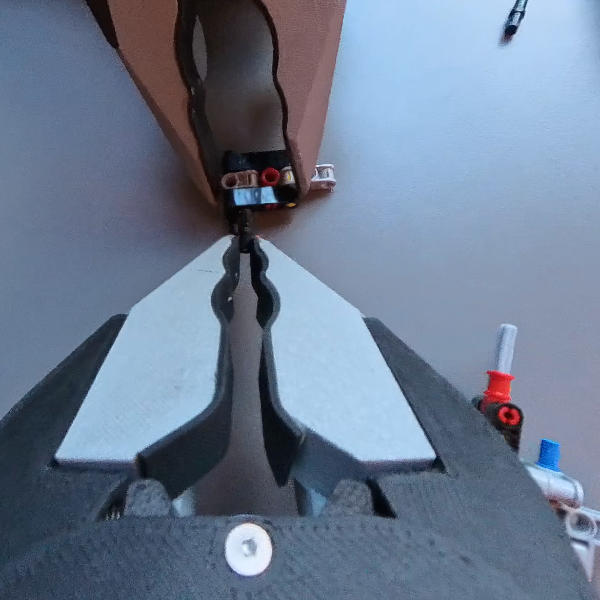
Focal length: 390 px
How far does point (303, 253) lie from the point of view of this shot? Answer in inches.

It's 6.6 in away.

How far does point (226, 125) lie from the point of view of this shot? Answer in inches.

It's 7.1 in away.

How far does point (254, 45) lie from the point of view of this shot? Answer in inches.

It's 7.3 in away.

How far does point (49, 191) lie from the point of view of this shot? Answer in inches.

It's 7.2 in away.

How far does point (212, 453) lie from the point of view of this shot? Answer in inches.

It's 2.9 in away.

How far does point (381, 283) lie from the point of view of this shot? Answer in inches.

It's 6.4 in away.

